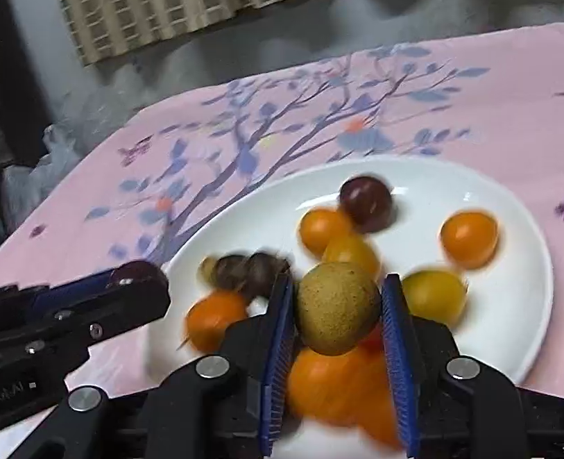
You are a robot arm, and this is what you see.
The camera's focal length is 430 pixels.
Point to a white plate, then give the depth in centimeters. Answer "can't see it" if you can't see it.
Answer:
<517, 318>, 20.0 cm
Locate a small yellow-green fruit and estimate the distance from the camera (centimeters). Answer "can't see it" if you can't see it.
Answer:
<338, 307>, 11.2 cm
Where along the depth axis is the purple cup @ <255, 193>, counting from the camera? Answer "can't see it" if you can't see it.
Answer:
can't see it
